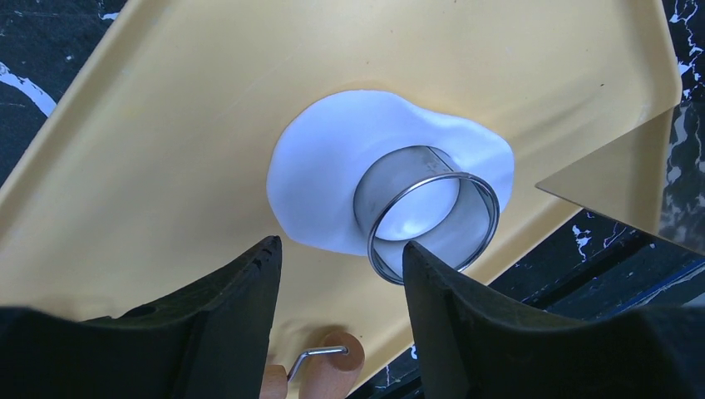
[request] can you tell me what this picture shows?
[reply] a metal ring cutter sits on a flat white piece of dough-like material in a pale yellow tray, with dark gripper fingers, a flat metal blade and a wooden-looking roller around it.
[request] How far away does point (677, 316) sit from the point where this was shot? Tell me briefly.
[reply] The z-distance from the camera to point (677, 316) is 34 millimeters.
[request] I want to know how far the dough at pixel (325, 183) is from the camera. Use a full sentence.
[reply] The z-distance from the camera to the dough at pixel (325, 183) is 164 millimeters.
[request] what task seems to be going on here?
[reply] it looks like a round shape is being cut out of a flattened piece of soft material.
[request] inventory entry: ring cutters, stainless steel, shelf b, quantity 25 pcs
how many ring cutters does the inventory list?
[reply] 25 pcs
[request] Could you estimate how far point (595, 87) is from the camera? Tell me briefly.
[reply] Judging by eye, point (595, 87) is 176 millimeters from the camera.
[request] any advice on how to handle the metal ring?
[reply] hold it by the sides and press it straight down evenly so it doesn't bend.
